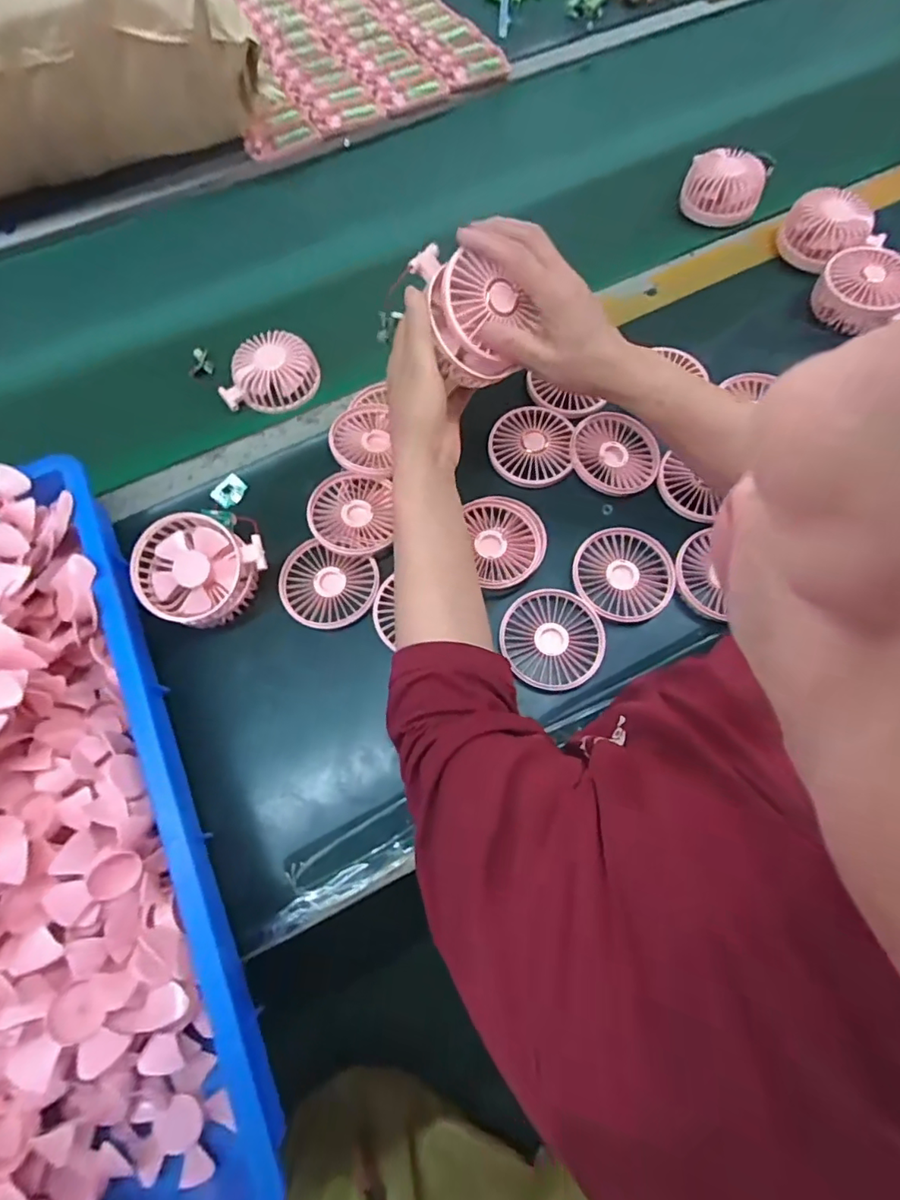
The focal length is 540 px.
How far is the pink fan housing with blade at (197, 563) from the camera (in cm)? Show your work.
Endpoints: (129, 569), (267, 569)
True span ~ 12.0 cm
Apparent span = 267 - 129 = 138 px
Depth = focal length * true span / apparent span = 540 * 12.0 / 138 = 47.0 cm
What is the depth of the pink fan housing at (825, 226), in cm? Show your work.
Endpoints: (778, 256), (865, 201)
True span ~ 11.4 cm
Apparent span = sqrt((865 - 778)**2 + (256 - 201)**2) = 103 px
Depth = focal length * true span / apparent span = 540 * 11.4 / 103 = 59.8 cm
